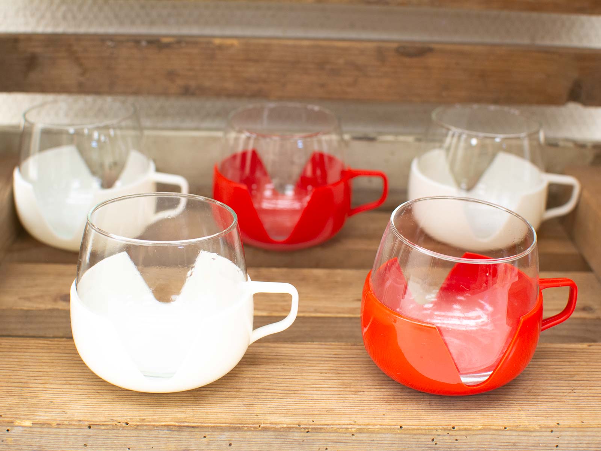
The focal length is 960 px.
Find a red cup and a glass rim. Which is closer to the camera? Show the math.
Red cup: pixel (455, 302), depth ≈ 51.5 cm
Glass rim: pixel (154, 242), depth ≈ 44.6 cm
Depths: 44.6 < 51.5
Answer: glass rim
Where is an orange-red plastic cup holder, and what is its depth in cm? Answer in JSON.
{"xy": [431, 351], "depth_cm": 45.9}
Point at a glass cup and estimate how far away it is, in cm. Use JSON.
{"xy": [165, 293], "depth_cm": 49.3}
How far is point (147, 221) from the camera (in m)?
0.496
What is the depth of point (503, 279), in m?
0.467
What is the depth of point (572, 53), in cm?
67.4
